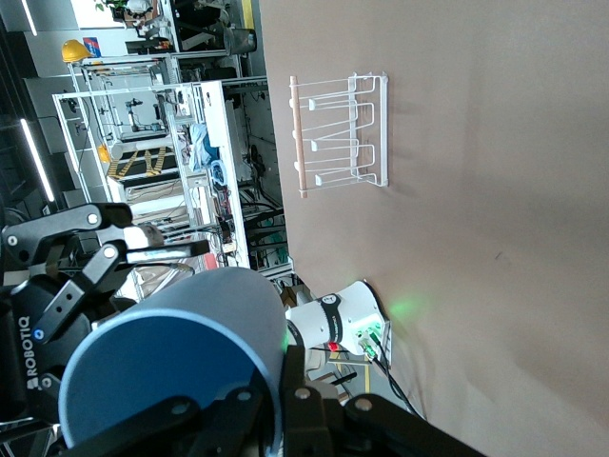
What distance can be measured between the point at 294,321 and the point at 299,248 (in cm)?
62.0

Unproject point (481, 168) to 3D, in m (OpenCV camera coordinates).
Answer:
(0.267, -0.094, 0.562)

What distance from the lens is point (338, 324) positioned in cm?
90.4

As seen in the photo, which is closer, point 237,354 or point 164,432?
point 164,432

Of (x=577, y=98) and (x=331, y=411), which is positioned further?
(x=577, y=98)

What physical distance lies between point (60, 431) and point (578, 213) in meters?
0.55

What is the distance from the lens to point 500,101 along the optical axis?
50.5 cm

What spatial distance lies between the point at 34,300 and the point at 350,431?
0.22m

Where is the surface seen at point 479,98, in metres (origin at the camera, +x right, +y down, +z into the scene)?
(0.254, -0.194, 0.539)

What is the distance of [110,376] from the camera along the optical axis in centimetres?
14.7

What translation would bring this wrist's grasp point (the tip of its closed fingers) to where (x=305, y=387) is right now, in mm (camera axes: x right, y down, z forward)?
(10, -8, -43)

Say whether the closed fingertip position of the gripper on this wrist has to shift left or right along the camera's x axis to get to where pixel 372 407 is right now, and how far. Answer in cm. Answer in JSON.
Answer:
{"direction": "right", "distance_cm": 3.0}

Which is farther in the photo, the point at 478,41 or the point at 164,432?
the point at 478,41

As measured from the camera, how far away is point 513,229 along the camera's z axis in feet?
1.75

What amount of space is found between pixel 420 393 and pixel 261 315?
857mm

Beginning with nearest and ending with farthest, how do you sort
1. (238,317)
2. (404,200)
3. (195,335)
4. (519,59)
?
(238,317), (195,335), (519,59), (404,200)

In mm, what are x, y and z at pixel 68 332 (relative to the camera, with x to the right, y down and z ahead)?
(-151, 65, 232)

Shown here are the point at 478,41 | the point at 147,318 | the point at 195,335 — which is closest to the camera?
the point at 147,318

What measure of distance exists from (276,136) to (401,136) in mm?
794

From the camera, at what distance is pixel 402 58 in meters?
0.67

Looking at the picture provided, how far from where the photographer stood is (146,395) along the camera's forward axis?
164 mm

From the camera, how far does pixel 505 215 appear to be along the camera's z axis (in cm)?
54.0

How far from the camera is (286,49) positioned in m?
1.15

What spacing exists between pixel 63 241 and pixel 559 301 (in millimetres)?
566

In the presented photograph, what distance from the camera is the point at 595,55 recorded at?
1.289 ft

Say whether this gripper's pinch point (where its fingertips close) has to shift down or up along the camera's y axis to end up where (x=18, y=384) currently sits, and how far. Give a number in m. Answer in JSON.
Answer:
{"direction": "down", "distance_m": 0.038}

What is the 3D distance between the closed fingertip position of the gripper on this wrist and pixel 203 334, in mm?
58
